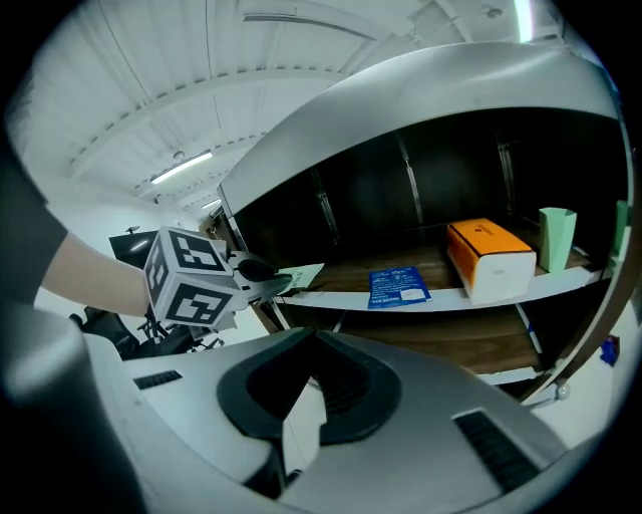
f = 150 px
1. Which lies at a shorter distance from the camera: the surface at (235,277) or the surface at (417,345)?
The surface at (235,277)
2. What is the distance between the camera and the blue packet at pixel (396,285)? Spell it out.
Twenty-four centimetres
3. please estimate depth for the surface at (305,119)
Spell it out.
Fourteen centimetres
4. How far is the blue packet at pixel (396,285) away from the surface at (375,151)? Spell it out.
Forty-nine centimetres
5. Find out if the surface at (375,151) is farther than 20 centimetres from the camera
Yes
